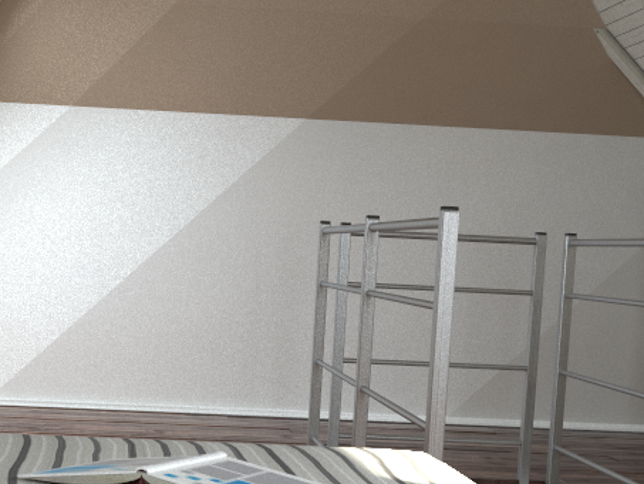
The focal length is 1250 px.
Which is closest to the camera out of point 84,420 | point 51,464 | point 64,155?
point 51,464

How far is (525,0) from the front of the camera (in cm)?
526

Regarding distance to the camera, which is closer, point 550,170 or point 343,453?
point 343,453

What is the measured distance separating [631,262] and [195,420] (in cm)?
207

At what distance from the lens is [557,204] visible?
18.5 ft

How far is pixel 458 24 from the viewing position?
5295mm

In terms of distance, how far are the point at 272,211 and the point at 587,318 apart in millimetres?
1481

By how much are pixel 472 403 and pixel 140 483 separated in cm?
447

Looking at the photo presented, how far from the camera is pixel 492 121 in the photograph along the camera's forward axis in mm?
5586

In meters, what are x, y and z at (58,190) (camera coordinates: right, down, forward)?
(-1.12, -0.22, 5.31)

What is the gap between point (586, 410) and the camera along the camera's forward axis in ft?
18.6

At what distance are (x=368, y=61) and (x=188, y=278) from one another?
1.18 meters

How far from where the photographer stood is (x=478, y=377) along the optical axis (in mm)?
5598

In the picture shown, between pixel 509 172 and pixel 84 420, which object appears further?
pixel 509 172

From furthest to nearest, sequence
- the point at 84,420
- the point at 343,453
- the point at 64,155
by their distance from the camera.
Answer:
the point at 64,155 > the point at 84,420 > the point at 343,453

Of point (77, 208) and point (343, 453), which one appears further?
point (77, 208)

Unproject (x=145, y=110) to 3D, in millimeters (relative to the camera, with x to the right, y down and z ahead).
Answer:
(-756, -560, 5371)

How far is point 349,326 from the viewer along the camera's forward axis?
18.1 feet

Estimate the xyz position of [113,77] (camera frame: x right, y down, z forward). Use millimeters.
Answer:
(-878, -687, 5266)

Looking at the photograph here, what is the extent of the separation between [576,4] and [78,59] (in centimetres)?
203

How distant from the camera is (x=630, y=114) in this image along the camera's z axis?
5.64 meters

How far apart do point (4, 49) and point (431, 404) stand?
3230 mm

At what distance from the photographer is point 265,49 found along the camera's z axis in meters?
5.26
